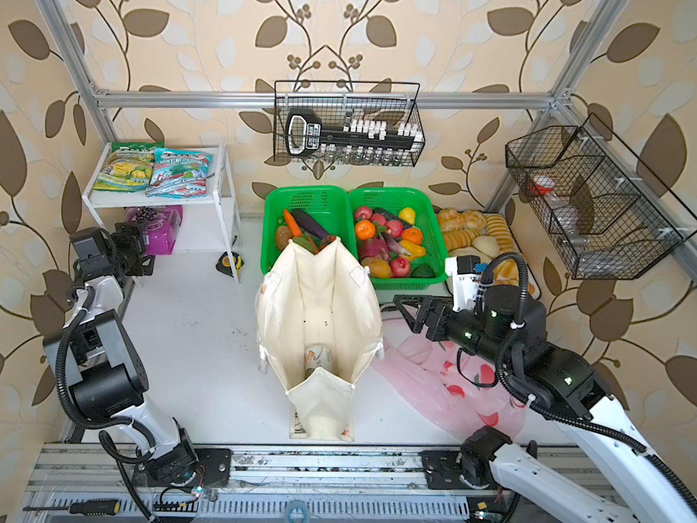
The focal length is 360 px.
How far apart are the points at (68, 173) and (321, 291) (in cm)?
67.7
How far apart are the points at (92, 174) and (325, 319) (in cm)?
66.5
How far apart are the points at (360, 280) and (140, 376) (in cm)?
43.2
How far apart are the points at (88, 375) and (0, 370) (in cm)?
33.9
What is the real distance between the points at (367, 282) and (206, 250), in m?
0.436
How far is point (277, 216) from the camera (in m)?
1.180
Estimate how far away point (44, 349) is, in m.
0.462
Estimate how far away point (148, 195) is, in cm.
77.5
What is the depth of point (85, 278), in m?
0.676
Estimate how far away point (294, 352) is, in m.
0.879
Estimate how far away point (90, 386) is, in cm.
46.9
